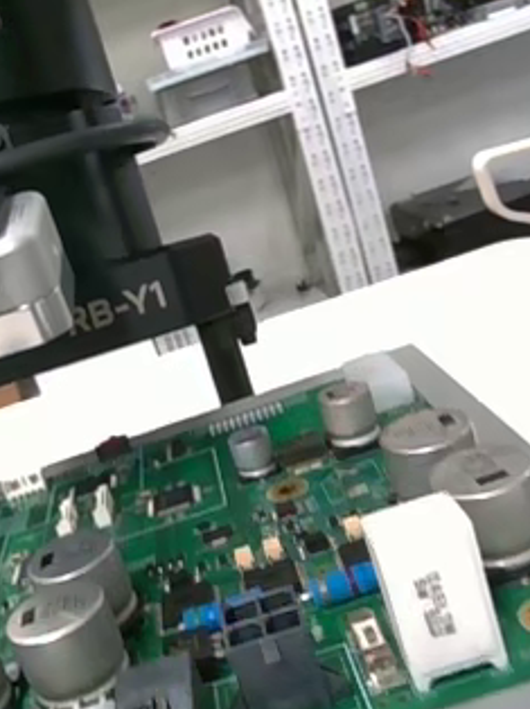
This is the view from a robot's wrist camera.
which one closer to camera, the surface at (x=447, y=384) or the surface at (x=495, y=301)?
the surface at (x=447, y=384)
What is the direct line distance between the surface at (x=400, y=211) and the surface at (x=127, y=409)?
around 225 cm
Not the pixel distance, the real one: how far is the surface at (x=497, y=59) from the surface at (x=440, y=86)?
around 19 cm
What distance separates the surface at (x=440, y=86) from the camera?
around 284 cm
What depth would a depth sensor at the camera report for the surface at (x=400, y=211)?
around 287 cm
